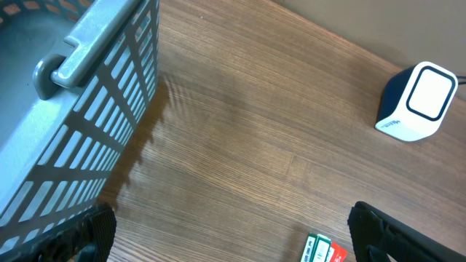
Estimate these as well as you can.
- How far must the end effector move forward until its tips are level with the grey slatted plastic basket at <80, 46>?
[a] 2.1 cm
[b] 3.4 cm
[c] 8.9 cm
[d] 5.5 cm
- d
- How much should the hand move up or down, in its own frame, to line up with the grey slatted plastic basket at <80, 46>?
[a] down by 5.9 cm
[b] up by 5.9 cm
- b
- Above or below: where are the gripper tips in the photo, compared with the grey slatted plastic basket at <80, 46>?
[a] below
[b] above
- a
